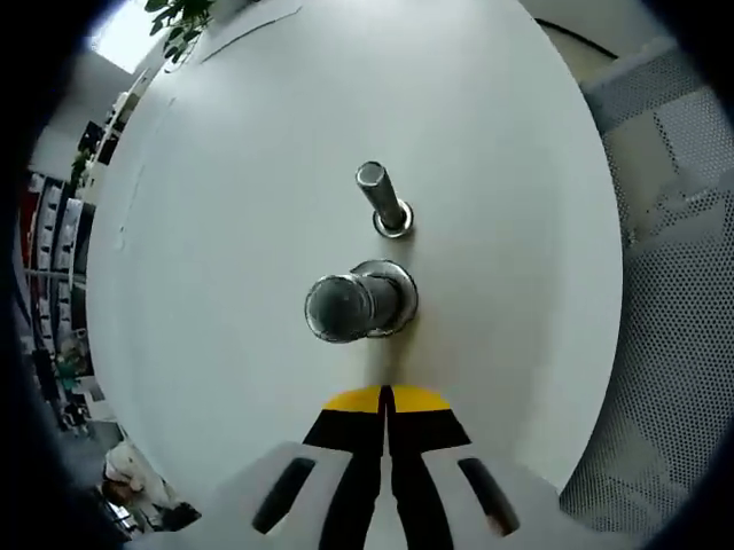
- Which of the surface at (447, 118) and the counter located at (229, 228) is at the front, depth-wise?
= surface at (447, 118)
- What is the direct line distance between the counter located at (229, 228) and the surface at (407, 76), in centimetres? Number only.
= 17.6
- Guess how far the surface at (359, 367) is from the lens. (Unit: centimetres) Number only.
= 13.0
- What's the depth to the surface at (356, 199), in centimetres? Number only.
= 13.5
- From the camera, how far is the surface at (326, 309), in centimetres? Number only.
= 6.3
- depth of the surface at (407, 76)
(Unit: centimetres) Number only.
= 13.3
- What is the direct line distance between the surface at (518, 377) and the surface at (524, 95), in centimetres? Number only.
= 19.1
